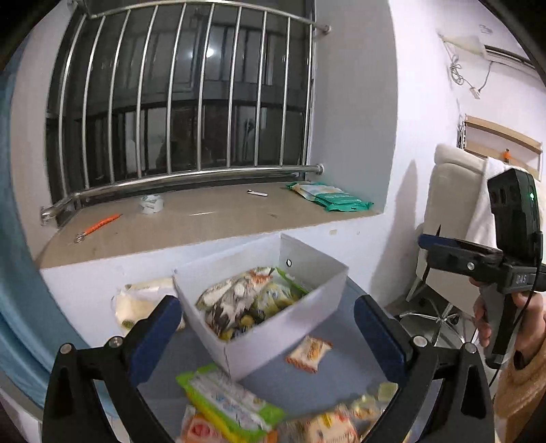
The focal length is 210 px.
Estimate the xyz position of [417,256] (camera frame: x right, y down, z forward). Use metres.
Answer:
(0.972, 0.129, 1.125)

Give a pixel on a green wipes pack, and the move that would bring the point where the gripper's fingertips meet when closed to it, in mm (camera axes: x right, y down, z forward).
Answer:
(329, 199), offset (220, -169, 612)

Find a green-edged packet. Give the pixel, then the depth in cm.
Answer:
(229, 404), 21.2 cm

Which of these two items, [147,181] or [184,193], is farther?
[184,193]

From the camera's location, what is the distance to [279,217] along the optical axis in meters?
0.642

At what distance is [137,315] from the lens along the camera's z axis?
31.1 cm

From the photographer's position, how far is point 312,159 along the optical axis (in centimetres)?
110.7

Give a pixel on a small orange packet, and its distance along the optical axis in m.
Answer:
[308, 353], 0.328 m

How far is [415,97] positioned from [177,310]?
1.035 metres

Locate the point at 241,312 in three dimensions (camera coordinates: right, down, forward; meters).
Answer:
(-0.052, 0.144, 0.375)

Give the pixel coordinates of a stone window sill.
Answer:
(205, 218)

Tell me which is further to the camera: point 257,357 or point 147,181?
point 147,181

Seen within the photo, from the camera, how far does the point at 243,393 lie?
0.791 ft

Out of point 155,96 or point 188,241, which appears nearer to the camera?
point 188,241

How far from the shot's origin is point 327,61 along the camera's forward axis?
0.791m

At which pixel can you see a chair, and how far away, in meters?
(446, 218), 0.563 meters

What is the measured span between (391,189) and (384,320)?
805 millimetres

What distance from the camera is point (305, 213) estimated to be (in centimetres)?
68.3

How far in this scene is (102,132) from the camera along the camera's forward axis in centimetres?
57.4

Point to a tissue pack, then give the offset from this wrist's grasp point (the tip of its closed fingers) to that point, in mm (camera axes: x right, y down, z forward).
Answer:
[137,303], offset (-245, 91, 189)

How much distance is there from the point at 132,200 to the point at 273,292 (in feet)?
2.414

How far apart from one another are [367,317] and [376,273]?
97.2 cm

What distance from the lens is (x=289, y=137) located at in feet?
3.342
